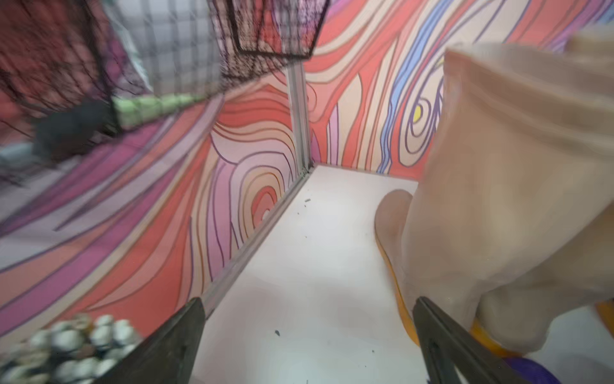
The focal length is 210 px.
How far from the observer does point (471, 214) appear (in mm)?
132

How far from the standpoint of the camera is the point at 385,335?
26.1 cm

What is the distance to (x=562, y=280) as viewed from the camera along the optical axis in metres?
0.152

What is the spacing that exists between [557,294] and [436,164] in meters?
0.129

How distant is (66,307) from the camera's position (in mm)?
219

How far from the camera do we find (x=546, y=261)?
0.157 metres

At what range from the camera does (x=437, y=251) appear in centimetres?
17.6

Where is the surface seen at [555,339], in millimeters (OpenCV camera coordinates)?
(284, 162, 245)

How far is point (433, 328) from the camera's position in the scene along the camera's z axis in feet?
0.267

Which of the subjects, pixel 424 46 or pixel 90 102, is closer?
pixel 90 102

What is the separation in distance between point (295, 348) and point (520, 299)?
0.233m

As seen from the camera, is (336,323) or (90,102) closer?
(90,102)

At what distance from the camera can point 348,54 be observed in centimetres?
44.7

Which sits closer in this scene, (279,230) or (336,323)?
(336,323)

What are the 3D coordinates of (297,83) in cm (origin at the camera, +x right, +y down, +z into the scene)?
(-2.3, -22.9, 50.0)

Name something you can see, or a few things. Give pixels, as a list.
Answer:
- wire basket (165, 50)

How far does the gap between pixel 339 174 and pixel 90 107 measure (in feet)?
1.535

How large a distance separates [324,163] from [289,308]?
38.9 centimetres
